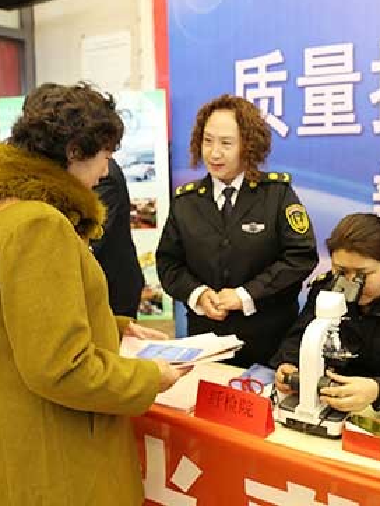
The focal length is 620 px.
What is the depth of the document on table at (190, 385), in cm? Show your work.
Edges: (155, 404), (242, 371)
Real span ≈ 24.8 cm
Span in pixels = √((242 − 155)² + (404 − 371)²) = 93 px
Depth = focal length × real span / span in pixels = 620 × 24.8 / 93 = 165.3 cm
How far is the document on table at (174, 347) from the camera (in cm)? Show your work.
Edges: (119, 350), (242, 345)
Real span ≈ 28.8 cm
Span in pixels = √((242 − 119)² + (350 − 345)²) = 123 px
Depth = focal length × real span / span in pixels = 620 × 28.8 / 123 = 145.2 cm
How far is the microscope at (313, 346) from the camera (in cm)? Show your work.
Edges: (338, 276), (316, 436)
Real span ≈ 35.2 cm
Span in pixels = √((338 − 316)² + (436 − 276)²) = 162 px
Depth = focal length × real span / span in pixels = 620 × 35.2 / 162 = 134.7 cm
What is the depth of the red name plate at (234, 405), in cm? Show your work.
Edges: (196, 396), (274, 421)
Real span ≈ 18.4 cm
Span in pixels = √((274 − 196)² + (421 − 396)²) = 82 px
Depth = focal length × real span / span in pixels = 620 × 18.4 / 82 = 139.1 cm
